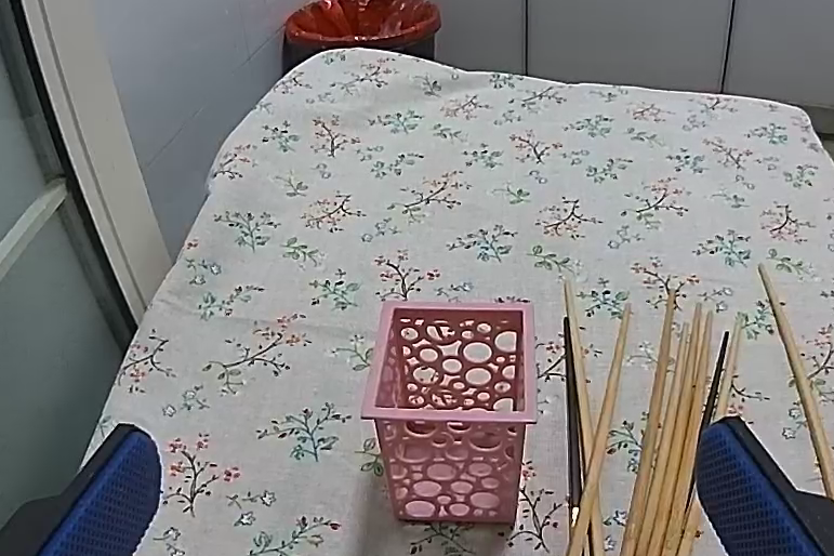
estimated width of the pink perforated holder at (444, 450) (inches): 3.0
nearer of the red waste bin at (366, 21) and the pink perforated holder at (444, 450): pink perforated holder
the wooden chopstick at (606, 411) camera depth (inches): 15.6
